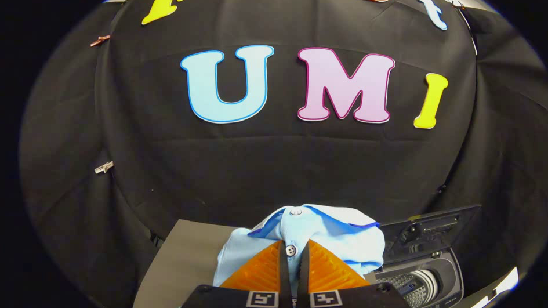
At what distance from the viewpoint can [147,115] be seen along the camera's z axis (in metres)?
0.646

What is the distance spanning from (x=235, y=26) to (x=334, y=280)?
29.60 inches

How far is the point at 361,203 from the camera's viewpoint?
32.69 inches

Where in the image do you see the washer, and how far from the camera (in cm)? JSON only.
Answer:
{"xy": [425, 283], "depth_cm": 31.6}

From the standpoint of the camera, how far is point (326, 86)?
0.612m

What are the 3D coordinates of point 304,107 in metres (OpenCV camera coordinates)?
(0.106, -0.193, 0.651)

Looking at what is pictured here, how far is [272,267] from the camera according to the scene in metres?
0.095

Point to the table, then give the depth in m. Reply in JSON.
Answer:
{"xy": [182, 260], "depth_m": 0.253}

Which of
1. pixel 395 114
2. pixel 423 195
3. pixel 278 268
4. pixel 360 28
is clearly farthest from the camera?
pixel 423 195

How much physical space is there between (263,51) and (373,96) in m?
0.441

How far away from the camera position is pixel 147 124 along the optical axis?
66.6cm

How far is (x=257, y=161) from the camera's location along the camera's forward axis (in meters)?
0.748

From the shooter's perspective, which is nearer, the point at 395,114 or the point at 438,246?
the point at 438,246

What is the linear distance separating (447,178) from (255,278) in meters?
1.217

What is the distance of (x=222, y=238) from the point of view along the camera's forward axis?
1.031ft

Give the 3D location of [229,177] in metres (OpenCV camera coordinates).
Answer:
(-0.190, 0.113, 0.783)

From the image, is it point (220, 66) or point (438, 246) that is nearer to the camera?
point (438, 246)

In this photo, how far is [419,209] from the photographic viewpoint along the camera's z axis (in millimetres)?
859

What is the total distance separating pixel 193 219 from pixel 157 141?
1.670ft
